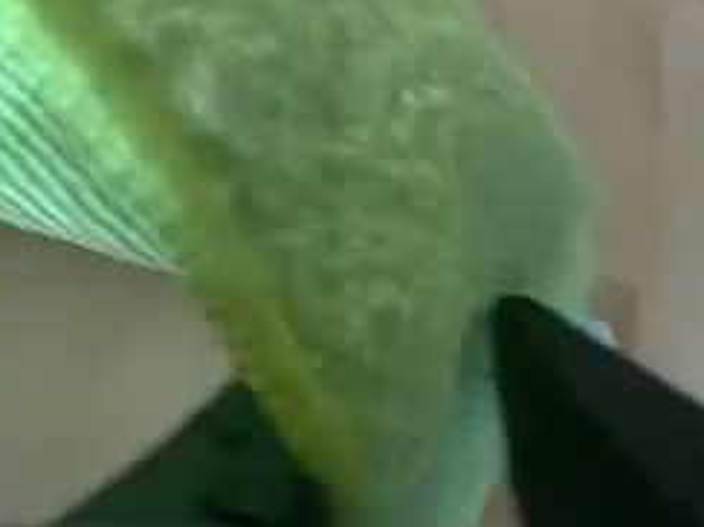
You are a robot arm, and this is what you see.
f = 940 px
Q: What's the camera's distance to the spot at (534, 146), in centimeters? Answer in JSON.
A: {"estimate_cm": 12.2}
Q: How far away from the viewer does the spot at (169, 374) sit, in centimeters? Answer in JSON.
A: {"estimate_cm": 12.9}
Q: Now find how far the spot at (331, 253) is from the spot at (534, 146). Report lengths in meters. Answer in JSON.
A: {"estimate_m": 0.041}
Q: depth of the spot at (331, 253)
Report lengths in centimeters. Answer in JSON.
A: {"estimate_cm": 9.3}
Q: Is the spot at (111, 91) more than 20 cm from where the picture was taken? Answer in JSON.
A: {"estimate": false}
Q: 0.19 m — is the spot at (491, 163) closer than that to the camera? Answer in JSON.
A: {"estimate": true}
